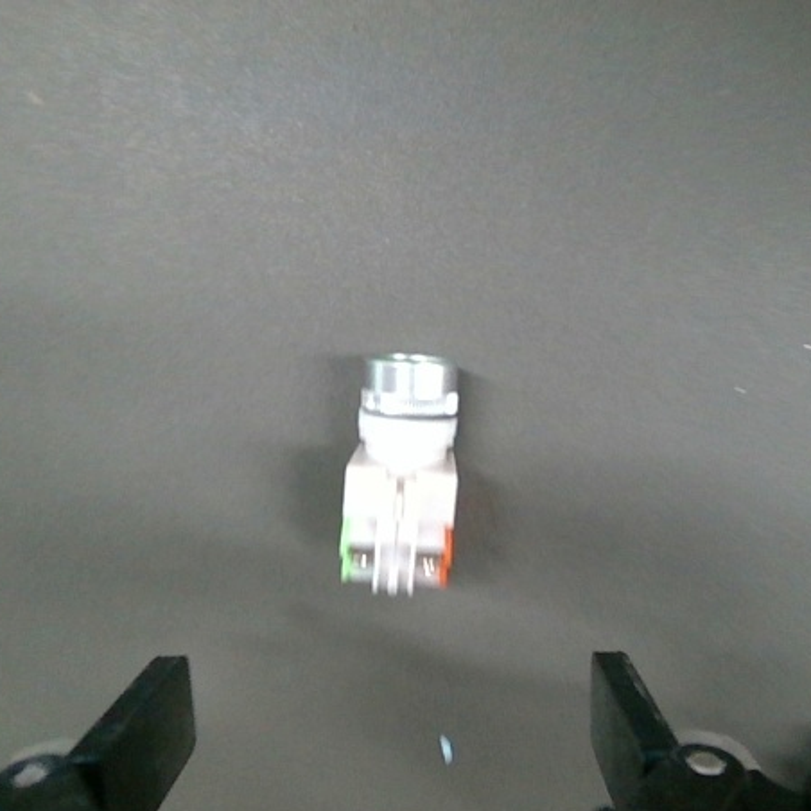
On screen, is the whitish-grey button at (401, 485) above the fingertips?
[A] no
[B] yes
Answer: B
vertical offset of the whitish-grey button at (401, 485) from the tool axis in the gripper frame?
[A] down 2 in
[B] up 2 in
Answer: B
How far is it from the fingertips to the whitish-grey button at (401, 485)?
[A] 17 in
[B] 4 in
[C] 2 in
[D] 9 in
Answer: C
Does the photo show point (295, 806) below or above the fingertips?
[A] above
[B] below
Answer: B
